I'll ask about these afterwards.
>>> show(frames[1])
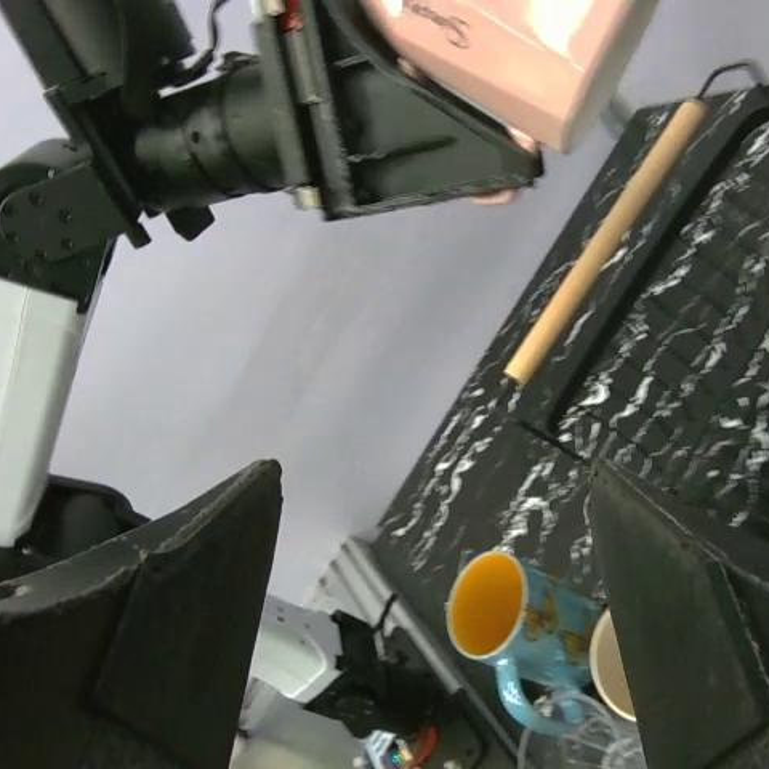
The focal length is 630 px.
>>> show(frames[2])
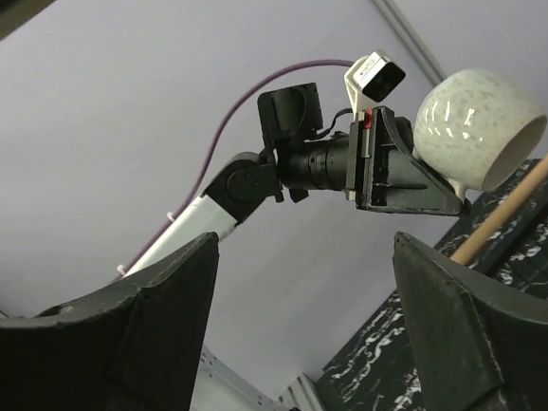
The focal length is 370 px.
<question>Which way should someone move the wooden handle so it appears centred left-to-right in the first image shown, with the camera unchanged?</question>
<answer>left</answer>
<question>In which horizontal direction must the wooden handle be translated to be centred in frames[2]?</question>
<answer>left</answer>
